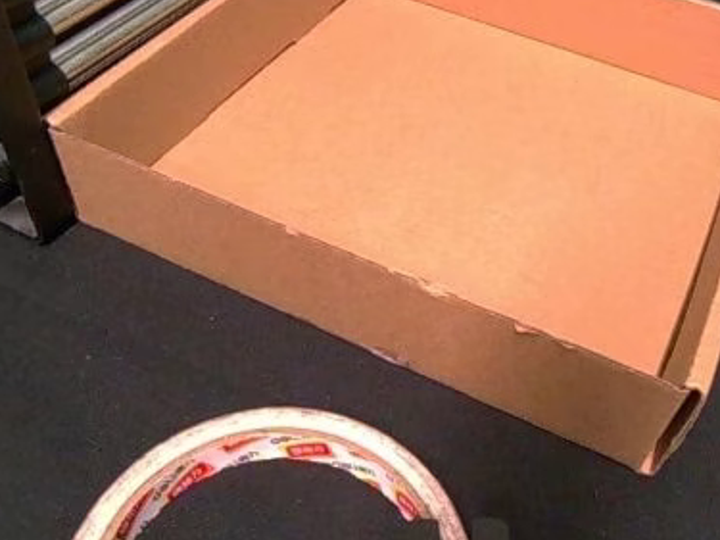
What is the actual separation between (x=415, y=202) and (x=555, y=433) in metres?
0.100

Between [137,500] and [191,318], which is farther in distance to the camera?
[191,318]

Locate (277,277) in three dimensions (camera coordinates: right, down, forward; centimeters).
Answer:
(-2.4, 0.2, 22.3)

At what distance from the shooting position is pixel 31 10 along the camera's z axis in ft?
0.721

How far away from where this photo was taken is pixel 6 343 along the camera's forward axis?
224 millimetres

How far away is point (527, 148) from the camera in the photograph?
11.40 inches

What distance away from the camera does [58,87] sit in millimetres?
237

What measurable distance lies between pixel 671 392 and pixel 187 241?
145 mm

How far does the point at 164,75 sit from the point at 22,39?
56mm

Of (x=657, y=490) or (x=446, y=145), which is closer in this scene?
(x=657, y=490)

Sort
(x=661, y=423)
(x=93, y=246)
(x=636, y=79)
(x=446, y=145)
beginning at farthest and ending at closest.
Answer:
(x=636, y=79)
(x=446, y=145)
(x=93, y=246)
(x=661, y=423)

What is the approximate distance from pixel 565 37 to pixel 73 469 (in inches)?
10.51

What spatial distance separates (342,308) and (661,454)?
0.095 m

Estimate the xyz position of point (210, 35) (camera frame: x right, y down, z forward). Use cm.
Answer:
(-5.3, -8.4, 28.2)

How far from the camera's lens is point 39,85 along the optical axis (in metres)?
0.231

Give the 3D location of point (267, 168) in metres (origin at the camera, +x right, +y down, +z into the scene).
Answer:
(-0.033, -0.036, 0.279)

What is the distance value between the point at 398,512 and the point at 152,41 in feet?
0.575

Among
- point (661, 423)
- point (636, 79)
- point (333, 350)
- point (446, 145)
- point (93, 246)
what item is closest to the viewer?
point (661, 423)

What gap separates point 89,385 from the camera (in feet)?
0.703

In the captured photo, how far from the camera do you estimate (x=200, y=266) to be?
240 millimetres

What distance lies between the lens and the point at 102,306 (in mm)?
234

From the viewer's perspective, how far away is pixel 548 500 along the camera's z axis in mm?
190
